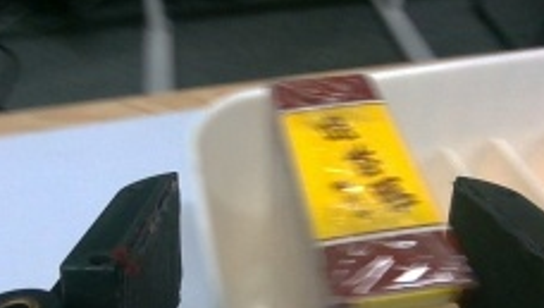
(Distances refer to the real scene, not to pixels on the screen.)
[request] Give me the direct distance from pixel (371, 25) to pixel (442, 56).
[reply] 288 mm
[request] I'd like the distance from the camera to pixel (371, 25).
[reply] 1720 mm
[request] How far off is pixel (442, 56) from whoever took this picture?
[reply] 1534 mm
[request] Say which is nearer to the lens: pixel (34, 249) or pixel (311, 185).
[reply] Pixel (311, 185)
[request] Give the depth of pixel (380, 127) relative to the camera.
[reply] 107 mm
[request] Estimate the true distance between pixel (311, 185) and pixel (263, 208).
[reply] 89 mm
[request] i need the depth for pixel (263, 208)
[reply] 182 mm
